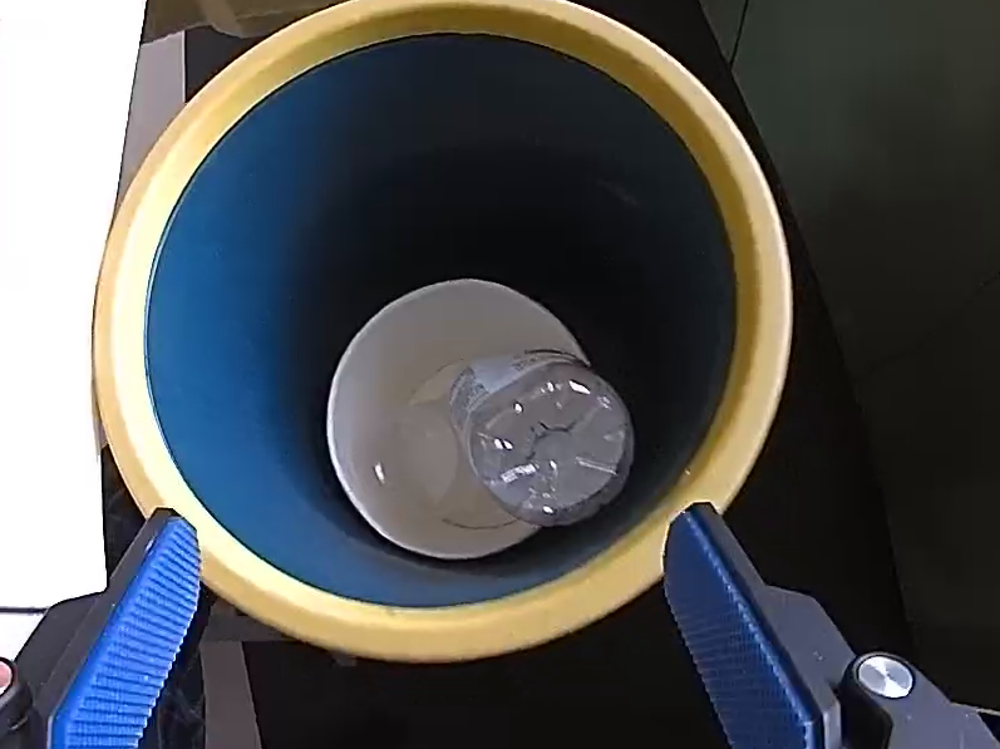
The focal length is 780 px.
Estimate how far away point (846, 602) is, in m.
0.710
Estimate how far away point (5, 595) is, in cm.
19.7
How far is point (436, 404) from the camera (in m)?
0.379
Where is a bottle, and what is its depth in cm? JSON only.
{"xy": [543, 433], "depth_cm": 28.2}
